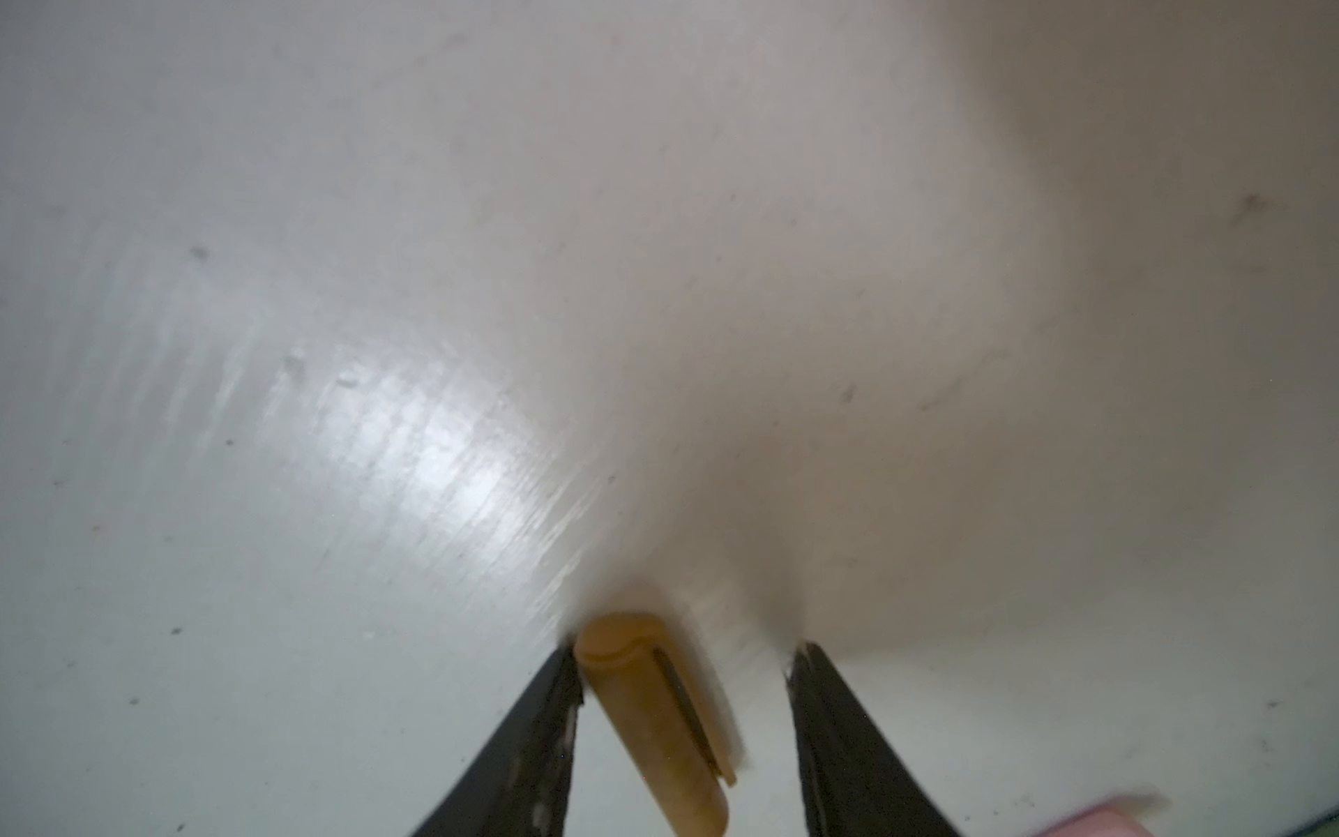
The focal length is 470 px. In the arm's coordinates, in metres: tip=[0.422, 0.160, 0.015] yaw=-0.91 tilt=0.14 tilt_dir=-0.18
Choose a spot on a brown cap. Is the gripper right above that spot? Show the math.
Brown cap: at (652, 709)
Spot straight below the gripper: (681, 674)
Offset right in the picture ~ -0.007 m
Offset up in the picture ~ 0.001 m
Picture right, in the arm's axes = (cos(yaw), sin(yaw)) = (cos(-0.91), sin(-0.91)) = (0.614, -0.790)
Picture up, in the arm's axes = (-sin(yaw), cos(yaw)) = (0.790, 0.614)
Move = offset right * picture right + offset up * picture up = -0.007 * (0.614, -0.790) + 0.001 * (0.790, 0.614) = (-0.004, 0.006) m
Goal = tip + move = (0.422, 0.160) + (-0.004, 0.006) = (0.418, 0.166) m
Distance to move = sqrt((-0.004)**2 + 0.006**2) = 0.007 m
Lined up (within 0.02 m)? 0.007 < 0.02, so yes
